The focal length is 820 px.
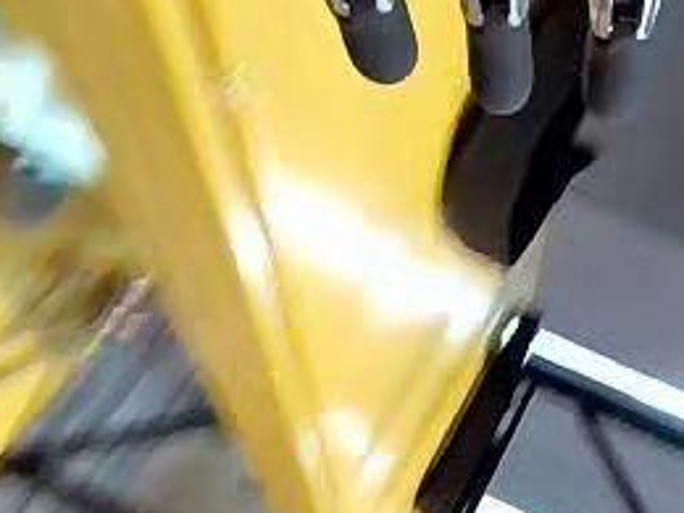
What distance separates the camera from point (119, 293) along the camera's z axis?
3.532ft

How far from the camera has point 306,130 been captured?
0.283 m

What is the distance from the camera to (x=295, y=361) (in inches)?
14.28

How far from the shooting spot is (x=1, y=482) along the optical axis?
1.406m

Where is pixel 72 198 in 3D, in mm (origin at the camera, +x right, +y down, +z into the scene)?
(-263, -55, 943)

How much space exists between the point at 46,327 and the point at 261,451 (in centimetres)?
60.2

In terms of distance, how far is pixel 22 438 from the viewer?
1.082 meters

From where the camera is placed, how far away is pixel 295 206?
0.298 meters

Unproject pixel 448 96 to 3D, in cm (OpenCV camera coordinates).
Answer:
(5.1, -7.7, 40.0)

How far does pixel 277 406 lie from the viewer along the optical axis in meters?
0.377

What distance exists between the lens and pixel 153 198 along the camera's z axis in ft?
0.898

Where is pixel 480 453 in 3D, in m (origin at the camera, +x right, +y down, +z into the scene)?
(0.142, 0.209, 0.852)

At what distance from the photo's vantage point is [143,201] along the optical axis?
28.0 cm

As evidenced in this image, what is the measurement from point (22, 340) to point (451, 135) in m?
0.677
